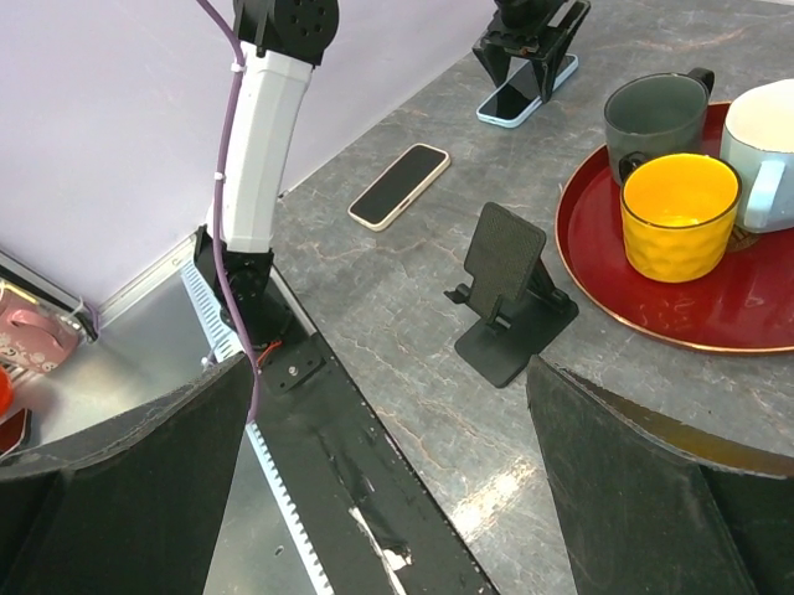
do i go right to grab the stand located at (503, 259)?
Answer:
Yes
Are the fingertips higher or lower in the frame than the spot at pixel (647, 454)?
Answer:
Higher
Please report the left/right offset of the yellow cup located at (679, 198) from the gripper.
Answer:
Right 27.0 cm
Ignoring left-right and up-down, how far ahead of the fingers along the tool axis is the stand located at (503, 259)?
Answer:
20.3 cm
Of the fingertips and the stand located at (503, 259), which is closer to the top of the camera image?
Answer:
The stand located at (503, 259)
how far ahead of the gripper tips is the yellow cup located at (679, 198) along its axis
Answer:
28.0 cm
